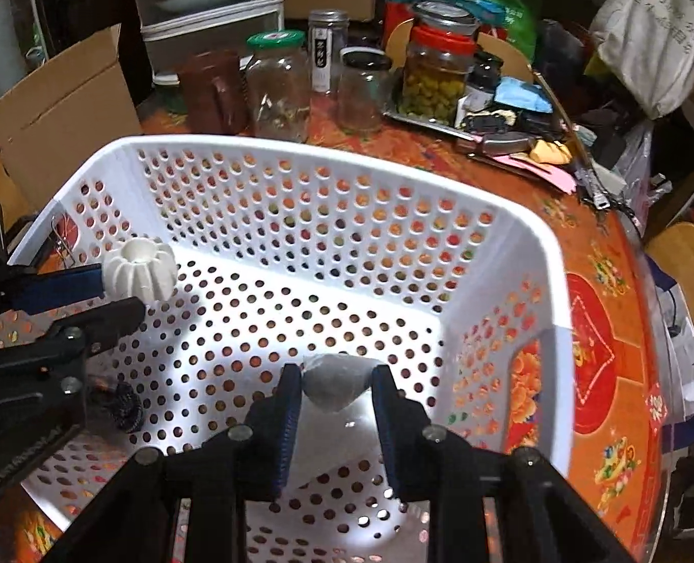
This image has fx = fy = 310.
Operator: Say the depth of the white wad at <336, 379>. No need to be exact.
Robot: 12 cm
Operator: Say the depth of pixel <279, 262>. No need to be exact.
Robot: 24 cm
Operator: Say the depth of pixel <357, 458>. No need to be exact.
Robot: 18 cm
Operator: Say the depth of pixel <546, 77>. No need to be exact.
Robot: 65 cm
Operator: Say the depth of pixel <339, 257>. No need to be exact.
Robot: 23 cm
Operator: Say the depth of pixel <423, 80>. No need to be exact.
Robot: 36 cm
